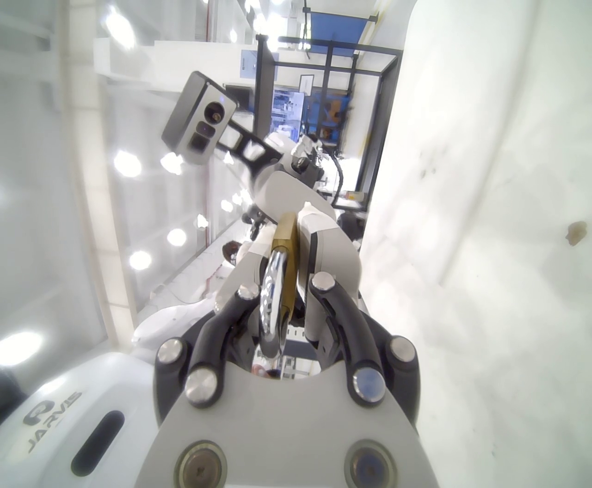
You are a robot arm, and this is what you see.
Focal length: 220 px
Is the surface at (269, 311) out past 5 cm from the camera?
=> Yes.
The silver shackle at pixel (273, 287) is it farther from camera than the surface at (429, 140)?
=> No.
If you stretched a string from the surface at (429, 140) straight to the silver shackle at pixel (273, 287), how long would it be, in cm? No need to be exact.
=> Around 33 cm, point to point.
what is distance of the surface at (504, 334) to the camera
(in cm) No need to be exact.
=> Approximately 15 cm.
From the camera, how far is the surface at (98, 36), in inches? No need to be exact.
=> Roughly 113 in.
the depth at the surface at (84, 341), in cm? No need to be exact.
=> About 317 cm.
